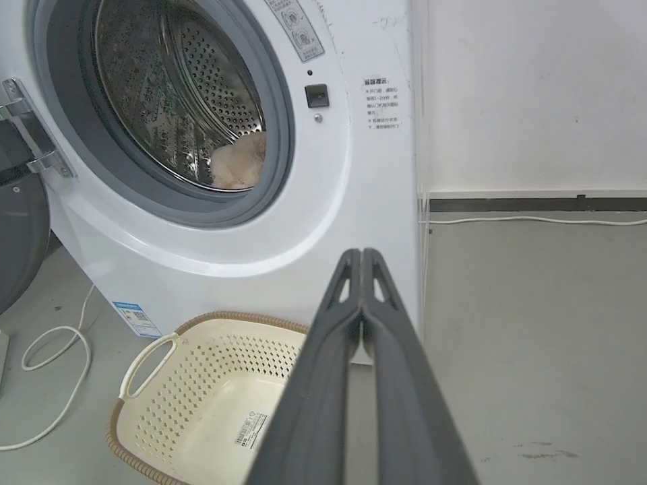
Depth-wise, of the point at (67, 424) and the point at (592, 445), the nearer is the point at (592, 445).
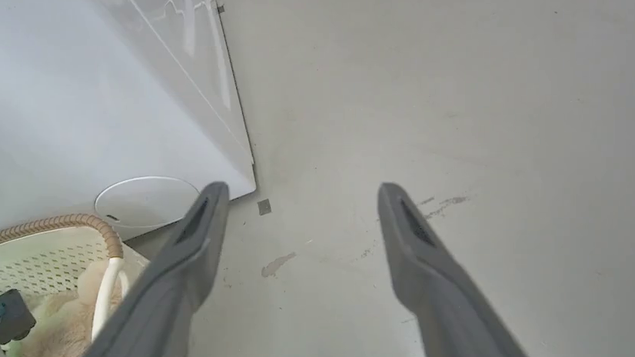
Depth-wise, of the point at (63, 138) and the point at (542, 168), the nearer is the point at (63, 138).
